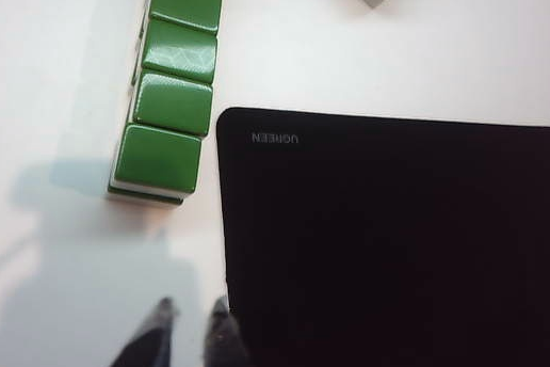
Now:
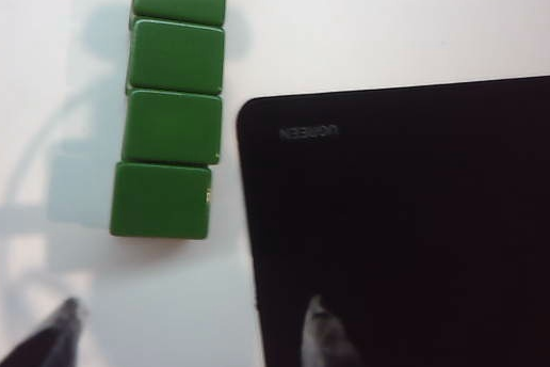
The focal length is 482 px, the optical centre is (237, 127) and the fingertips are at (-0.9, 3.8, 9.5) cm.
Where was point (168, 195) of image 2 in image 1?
[166, 153]
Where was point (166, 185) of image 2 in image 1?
[165, 145]
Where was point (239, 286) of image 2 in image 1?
[211, 260]
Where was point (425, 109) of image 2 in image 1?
[367, 134]
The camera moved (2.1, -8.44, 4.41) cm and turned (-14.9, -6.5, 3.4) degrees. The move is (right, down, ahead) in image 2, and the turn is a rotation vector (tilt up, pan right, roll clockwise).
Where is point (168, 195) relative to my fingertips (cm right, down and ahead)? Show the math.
In image 1: (166, 153)
Lens distortion: small
Without the rotation = (166, 153) rotated by (14.9, 6.5, -3.4) degrees = (219, 29)
Shift in y = 29 - 195 = -166 px
Pixels from centre = 29 - 127 = -98 px
Depth = (focal length * move down - pixels from centre * move ahead) / shift = (482 * (-8.44) - (-98) * 4.41) / (-166) = (-4068.08 - (-432.18)) / (-166) = -3635.9 / (-166) = 21.9 cm
Right of the camera = (x - centre x) * depth / focal length = (168 - 237) * 21.9 / 482 = -3.1 cm
Down from the camera = (y - centre y) * depth / focal length = (195 - 127) * 21.9 / 482 = 3.1 cm
From the fingertips = (right, down, depth) - fingertips = (-3.1, 3.1, 21.9) - (-0.9, 3.8, 9.5) = (-2.2, -0.7, 12.4) cm
Would the fingertips close on that exact spot? no
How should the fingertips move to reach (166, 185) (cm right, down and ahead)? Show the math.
In image 1: (165, 145)
Lens distortion: small
Without the rotation = (165, 145) rotated by (14.9, 6.5, -3.4) degrees = (217, 21)
Shift in y = 21 - 185 = -164 px
Pixels from centre = 21 - 127 = -106 px
Depth = (focal length * move down - pixels from centre * move ahead) / shift = (482 * (-8.44) - (-106) * 4.41) / (-164) = (-4068.08 - (-467.46)) / (-164) = -3600.62 / (-164) = 22.0 cm
Right of the camera = (x - centre x) * depth / focal length = (166 - 237) * 22.0 / 482 = -3.2 cm
Down from the camera = (y - centre y) * depth / focal length = (185 - 127) * 22.0 / 482 = 2.6 cm
From the fingertips = (right, down, depth) - fingertips = (-3.2, 2.6, 22.0) - (-0.9, 3.8, 9.5) = (-2.3, -1.2, 12.5) cm
Would the fingertips close on that exact spot? no
